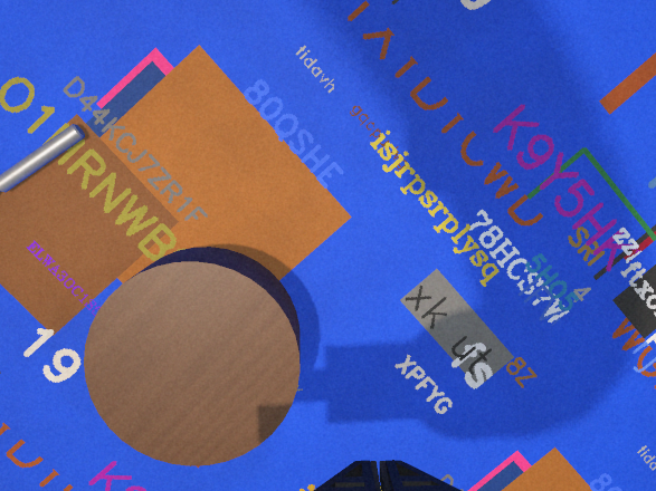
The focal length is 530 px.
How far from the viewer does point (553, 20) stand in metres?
0.163

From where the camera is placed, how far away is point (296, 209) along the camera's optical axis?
16.8 cm

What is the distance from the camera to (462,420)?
0.598 ft

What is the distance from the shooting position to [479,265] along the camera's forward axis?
17.4cm

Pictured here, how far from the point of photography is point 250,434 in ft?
0.502

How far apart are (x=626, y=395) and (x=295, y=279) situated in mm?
119

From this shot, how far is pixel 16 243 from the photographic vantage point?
0.165 metres

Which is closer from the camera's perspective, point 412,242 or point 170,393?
point 170,393

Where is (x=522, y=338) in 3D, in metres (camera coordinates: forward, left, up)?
(0.179, -0.064, -0.031)

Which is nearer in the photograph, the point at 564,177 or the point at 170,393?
the point at 170,393

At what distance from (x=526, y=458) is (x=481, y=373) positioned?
35mm

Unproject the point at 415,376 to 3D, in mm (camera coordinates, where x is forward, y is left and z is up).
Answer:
(179, -29, -44)

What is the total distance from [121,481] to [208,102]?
0.424ft

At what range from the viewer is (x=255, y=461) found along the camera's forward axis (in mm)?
181

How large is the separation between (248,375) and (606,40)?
0.484ft

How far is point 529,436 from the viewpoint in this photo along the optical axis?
0.605 feet
